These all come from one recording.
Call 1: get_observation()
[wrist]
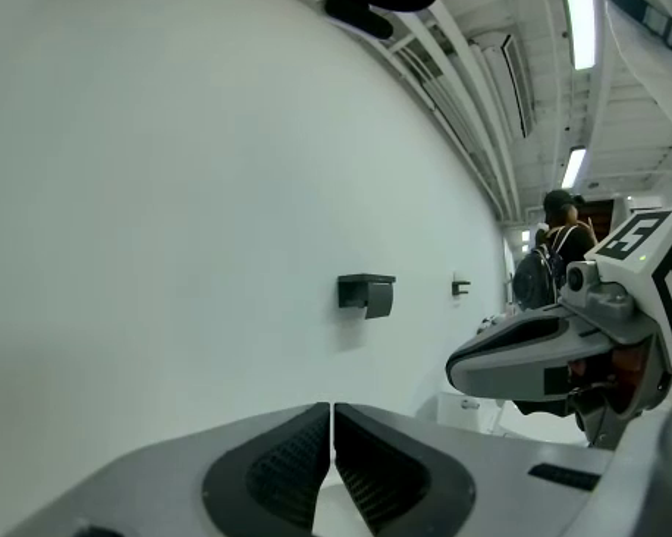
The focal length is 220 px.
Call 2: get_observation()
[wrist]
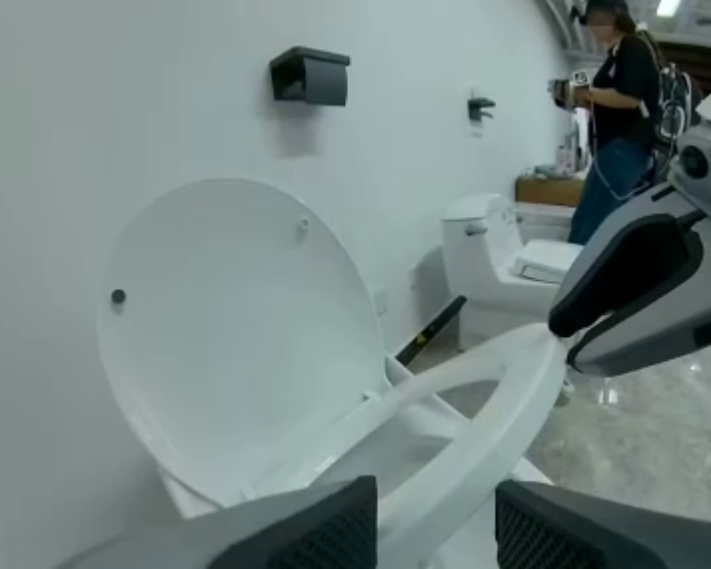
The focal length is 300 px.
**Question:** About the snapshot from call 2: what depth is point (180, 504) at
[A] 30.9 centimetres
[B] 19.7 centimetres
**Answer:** [A] 30.9 centimetres

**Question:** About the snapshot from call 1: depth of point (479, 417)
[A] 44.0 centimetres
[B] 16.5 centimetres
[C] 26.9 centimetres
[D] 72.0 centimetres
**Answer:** [D] 72.0 centimetres

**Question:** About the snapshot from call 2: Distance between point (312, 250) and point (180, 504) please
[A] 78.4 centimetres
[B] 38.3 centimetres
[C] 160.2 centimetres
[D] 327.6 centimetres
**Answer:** [B] 38.3 centimetres

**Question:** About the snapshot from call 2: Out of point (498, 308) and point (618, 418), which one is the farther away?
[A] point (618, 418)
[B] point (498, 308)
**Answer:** [B] point (498, 308)

